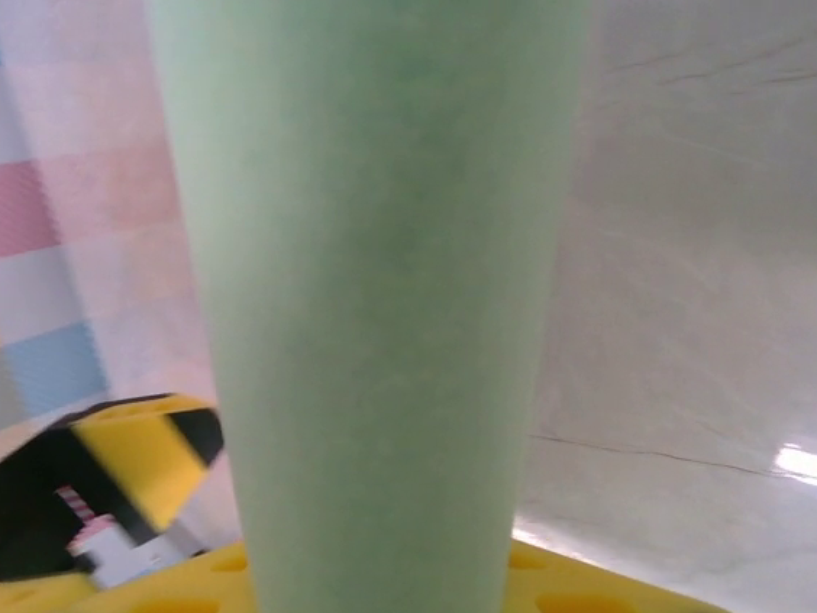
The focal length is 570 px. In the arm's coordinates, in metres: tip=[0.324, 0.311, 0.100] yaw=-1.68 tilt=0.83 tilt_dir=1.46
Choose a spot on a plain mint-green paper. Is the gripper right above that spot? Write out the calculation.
Plain mint-green paper: at (370, 144)
Spot straight below the gripper: (628, 373)
Gap right in the picture ~ 0.020 m, after correcting for the viewing angle (in raw pixels, the point is left of the landing spot)
Gap up in the picture ~ 0.068 m
Picture right, in the arm's axes = (cos(yaw), sin(yaw)) = (cos(-1.68), sin(-1.68)) = (-0.109, -0.994)
Picture up, in the arm's axes = (-sin(yaw), cos(yaw)) = (0.994, -0.109)
Move = gap right * picture right + gap up * picture up = 0.020 * (-0.109, -0.994) + 0.068 * (0.994, -0.109) = (0.065, -0.027) m
New position = tip + move = (0.324, 0.311) + (0.065, -0.027) = (0.389, 0.284) m
Length of the move = sqrt(0.065**2 + (-0.027)**2) = 0.070 m
Lined up (within 0.02 m)? 0.070 >= 0.02, so no
